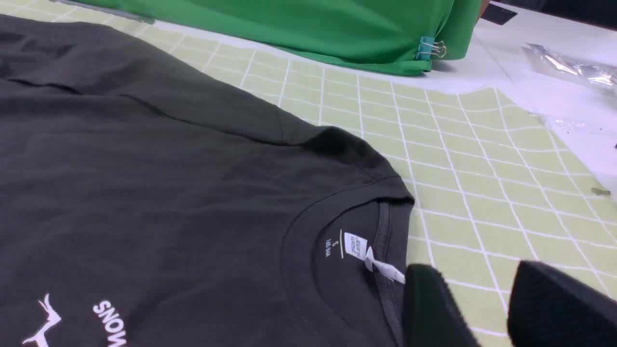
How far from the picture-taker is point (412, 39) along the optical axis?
23.28 inches

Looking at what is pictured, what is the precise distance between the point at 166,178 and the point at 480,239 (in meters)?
0.262

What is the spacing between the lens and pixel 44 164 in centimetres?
33.3

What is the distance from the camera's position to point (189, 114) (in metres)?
0.429

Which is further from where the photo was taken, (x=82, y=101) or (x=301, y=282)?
(x=82, y=101)

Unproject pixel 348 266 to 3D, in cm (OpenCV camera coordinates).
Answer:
(2.2, 6.1, 31.3)

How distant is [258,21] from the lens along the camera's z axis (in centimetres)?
60.5

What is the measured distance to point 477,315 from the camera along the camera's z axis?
300 mm

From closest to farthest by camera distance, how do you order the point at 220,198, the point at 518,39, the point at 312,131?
the point at 220,198 → the point at 312,131 → the point at 518,39

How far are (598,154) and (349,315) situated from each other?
1.395 feet

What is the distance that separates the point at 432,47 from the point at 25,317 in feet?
1.784

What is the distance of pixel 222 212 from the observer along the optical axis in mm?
332

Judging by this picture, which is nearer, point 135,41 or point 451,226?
point 451,226

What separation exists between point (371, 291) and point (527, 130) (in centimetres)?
36.3

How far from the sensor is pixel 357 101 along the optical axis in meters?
0.527

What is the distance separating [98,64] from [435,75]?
447 mm

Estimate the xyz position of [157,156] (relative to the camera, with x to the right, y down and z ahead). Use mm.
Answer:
(-135, -21, 370)

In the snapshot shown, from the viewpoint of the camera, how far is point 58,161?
339 millimetres

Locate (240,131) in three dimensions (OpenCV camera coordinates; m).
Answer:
(-0.074, -0.048, 0.419)

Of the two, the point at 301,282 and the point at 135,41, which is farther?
the point at 135,41

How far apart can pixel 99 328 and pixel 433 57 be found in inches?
21.21

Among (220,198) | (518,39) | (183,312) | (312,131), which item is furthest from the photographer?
(518,39)

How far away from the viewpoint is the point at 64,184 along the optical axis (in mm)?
322
